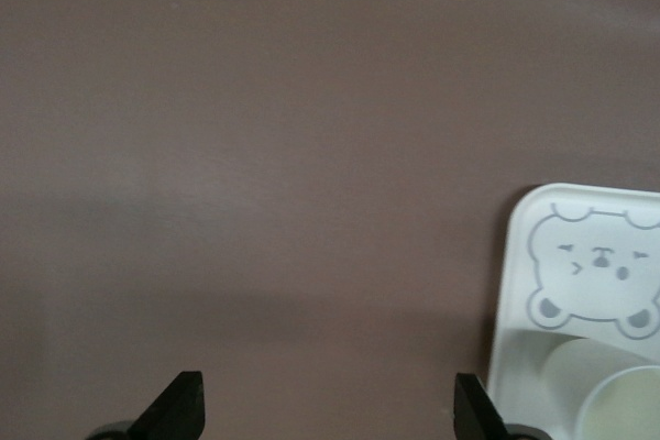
[request] need to line the fingers up with the cup, which way, left or right?
[reply] Right.
[request] Still short of the cup after the jaws advance 13 inches straight ahead?
[reply] No.
